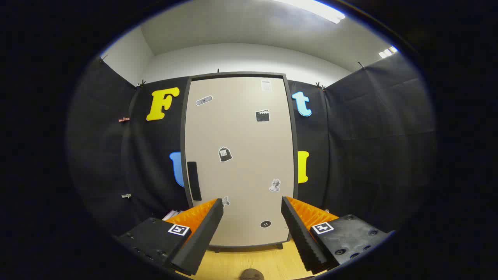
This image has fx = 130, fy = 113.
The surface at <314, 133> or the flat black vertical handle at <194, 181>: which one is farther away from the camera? I think the surface at <314, 133>.
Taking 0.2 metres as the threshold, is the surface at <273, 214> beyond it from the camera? Yes
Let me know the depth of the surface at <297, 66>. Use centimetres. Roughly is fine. Maybe 113 centimetres.
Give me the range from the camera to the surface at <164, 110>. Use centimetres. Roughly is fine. It's roughly 80 centimetres from the lens.
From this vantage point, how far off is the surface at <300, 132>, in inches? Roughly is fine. Close to 39 inches.
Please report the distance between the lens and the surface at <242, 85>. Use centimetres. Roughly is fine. Its depth is about 41 centimetres.
